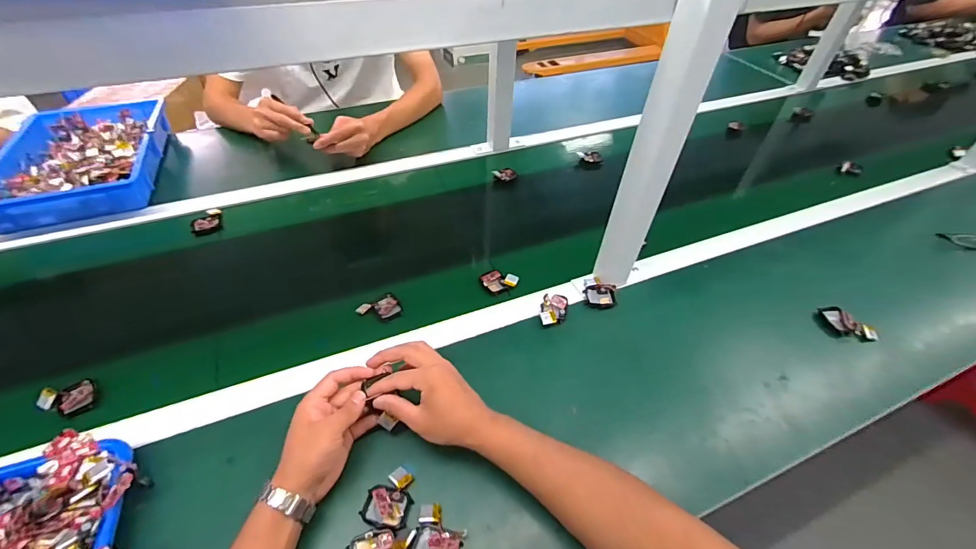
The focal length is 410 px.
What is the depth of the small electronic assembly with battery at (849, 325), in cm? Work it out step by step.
Edge pixels: (819, 308), (875, 341)
True span ~ 9.6 cm
Apparent span = sqrt((875 - 819)**2 + (341 - 308)**2) = 65 px
Depth = focal length * true span / apparent span = 410 * 9.6 / 65 = 60.6 cm
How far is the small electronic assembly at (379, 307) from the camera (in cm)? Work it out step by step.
Edge pixels: (356, 313), (396, 297)
True span ~ 6.4 cm
Apparent span = sqrt((396 - 356)**2 + (313 - 297)**2) = 43 px
Depth = focal length * true span / apparent span = 410 * 6.4 / 43 = 61.0 cm
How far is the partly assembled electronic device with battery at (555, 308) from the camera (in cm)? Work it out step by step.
Edge pixels: (547, 293), (547, 327)
True span ~ 5.0 cm
Apparent span = 327 - 293 = 34 px
Depth = focal length * true span / apparent span = 410 * 5.0 / 34 = 60.3 cm
